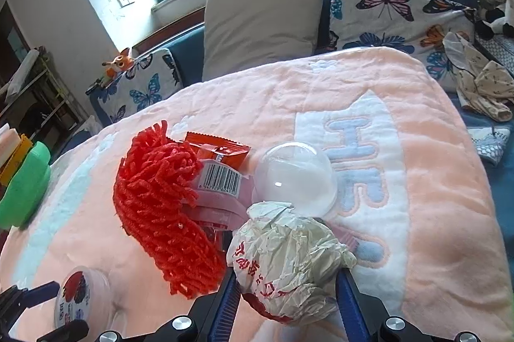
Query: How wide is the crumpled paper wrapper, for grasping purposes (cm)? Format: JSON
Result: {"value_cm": 5.4}
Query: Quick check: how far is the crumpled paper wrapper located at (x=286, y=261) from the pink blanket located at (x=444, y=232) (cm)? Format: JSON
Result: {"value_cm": 10.3}
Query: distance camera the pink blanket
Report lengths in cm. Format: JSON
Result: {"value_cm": 13.7}
